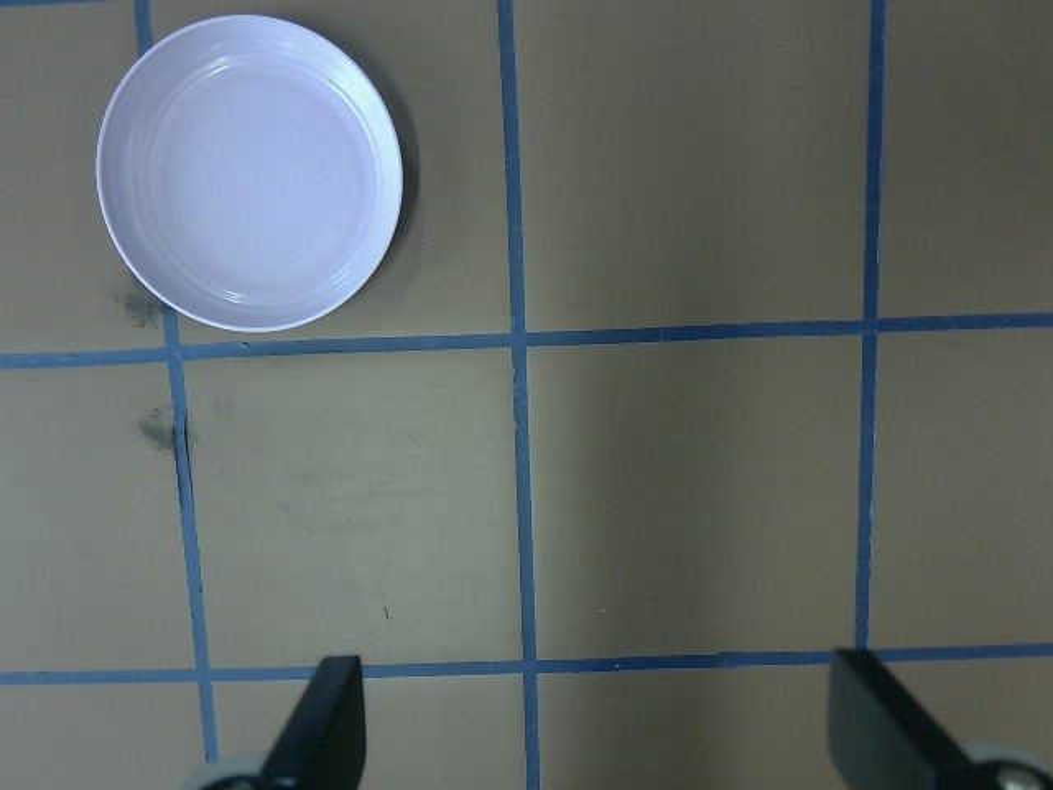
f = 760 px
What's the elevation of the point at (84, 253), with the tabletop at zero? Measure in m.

0.00

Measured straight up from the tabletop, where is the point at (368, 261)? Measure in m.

0.02

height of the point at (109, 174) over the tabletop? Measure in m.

0.02

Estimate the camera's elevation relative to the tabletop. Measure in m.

0.53

